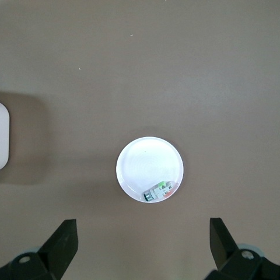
Find the real distance, not the image one, between the point at <26, 145> and the pale pink plate at <143, 157>. Tell me briefly. -> It comes to 332 millimetres.
Estimate the camera's range to the point at <26, 145>. Tell me briefly. -> 661 millimetres from the camera.
distance from camera to the pale pink plate at <143, 157>? Tell me briefly. -> Close to 630 millimetres.
